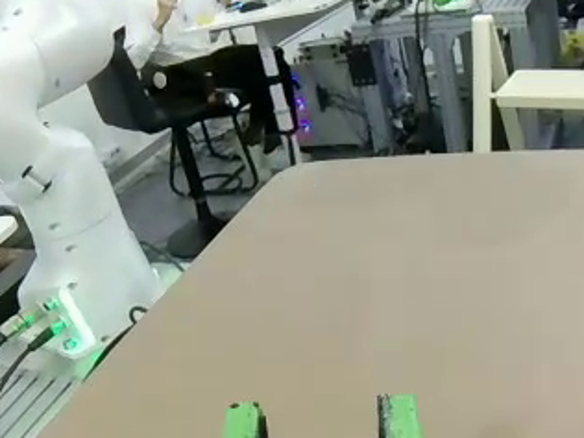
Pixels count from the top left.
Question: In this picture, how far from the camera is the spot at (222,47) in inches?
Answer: It's 96.5 inches away.

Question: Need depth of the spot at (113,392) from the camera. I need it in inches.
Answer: I'd estimate 18.0 inches.

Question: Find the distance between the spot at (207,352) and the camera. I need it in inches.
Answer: Maybe 18.7 inches.

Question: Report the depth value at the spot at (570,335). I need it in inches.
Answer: About 15.4 inches from the camera.

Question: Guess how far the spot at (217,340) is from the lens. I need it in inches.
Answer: The camera is 19.1 inches from the spot at (217,340).

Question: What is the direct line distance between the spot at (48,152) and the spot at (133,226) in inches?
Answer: It comes to 87.0 inches.

